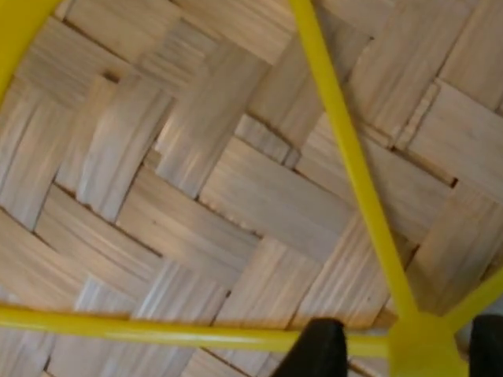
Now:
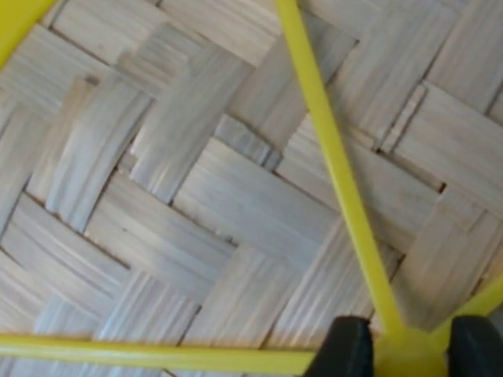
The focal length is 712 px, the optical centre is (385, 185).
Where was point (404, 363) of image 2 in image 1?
moved
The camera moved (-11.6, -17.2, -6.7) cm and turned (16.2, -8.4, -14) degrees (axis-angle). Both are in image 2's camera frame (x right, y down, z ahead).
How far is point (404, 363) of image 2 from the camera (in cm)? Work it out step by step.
In image 1: it moved, so can't triangulate
Estimated depth ~ 13.0 cm
